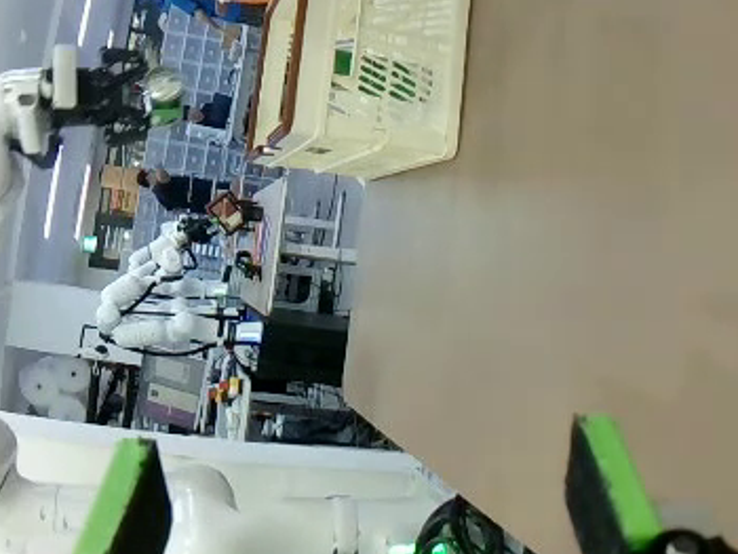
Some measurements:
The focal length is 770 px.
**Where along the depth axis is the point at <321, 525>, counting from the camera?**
That's 101.7 centimeters.

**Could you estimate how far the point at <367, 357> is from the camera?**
Maybe 117.2 centimeters.

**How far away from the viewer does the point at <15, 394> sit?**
The point at <15, 394> sits about 511.6 centimeters away.

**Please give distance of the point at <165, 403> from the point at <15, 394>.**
I get 192.1 centimeters.

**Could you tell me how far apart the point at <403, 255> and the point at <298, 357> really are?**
Around 276.3 centimeters.

